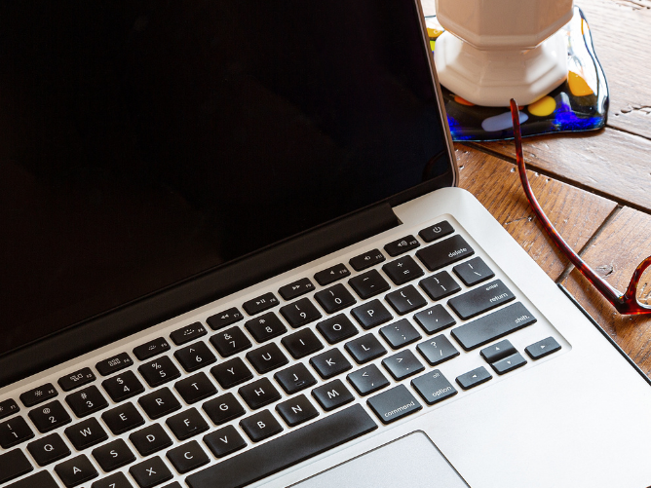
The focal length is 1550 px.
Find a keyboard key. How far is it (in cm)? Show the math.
Pixel: (492, 326)
Endpoints: (457, 339), (530, 313)
Apparent span = sqrt((530 - 457)**2 + (339 - 313)**2) = 77 px
Physical span ~ 3.7 cm
Distance = focal length * physical span / apparent span = 1550 * 3.7 / 77 = 74.5 cm
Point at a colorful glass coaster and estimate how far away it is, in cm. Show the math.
Pixel: (547, 108)
Endpoints: (447, 119), (606, 81)
Apparent span = sqrt((606 - 447)**2 + (119 - 81)**2) = 163 px
Physical span ~ 9.3 cm
Distance = focal length * physical span / apparent span = 1550 * 9.3 / 163 = 88.4 cm
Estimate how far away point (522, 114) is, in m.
0.874
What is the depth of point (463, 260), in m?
0.767
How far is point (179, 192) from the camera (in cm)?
75.2
